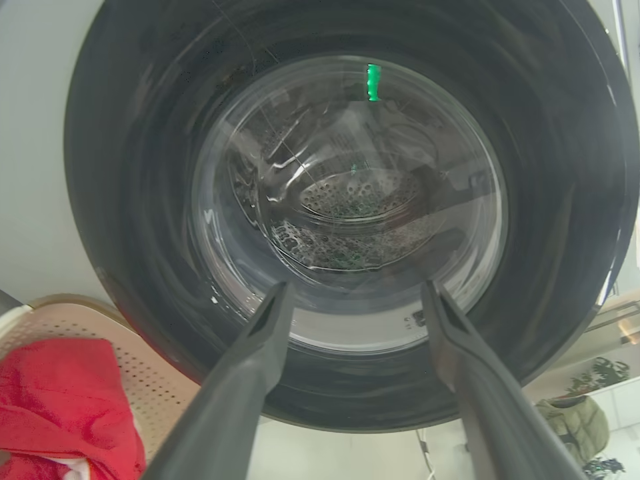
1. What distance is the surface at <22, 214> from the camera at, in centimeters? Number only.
31.1
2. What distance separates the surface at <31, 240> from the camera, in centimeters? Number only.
32.9
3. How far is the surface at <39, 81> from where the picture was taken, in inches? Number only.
9.6
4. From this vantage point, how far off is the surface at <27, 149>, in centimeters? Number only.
27.4
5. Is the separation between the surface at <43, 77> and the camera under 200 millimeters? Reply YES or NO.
NO
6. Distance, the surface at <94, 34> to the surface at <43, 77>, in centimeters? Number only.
8.3
